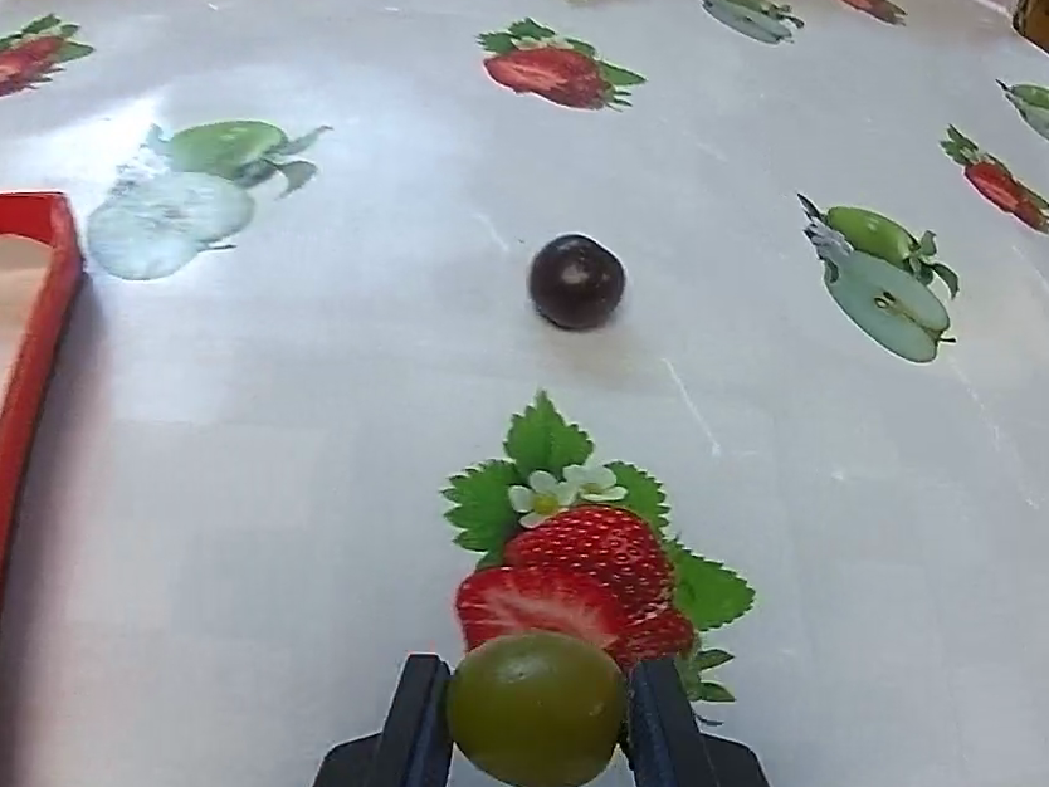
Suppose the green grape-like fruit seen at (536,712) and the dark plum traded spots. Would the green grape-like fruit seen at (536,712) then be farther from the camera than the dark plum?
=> yes
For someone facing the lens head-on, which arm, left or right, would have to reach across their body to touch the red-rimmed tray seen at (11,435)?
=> left
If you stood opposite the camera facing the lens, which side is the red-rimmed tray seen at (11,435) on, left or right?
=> right
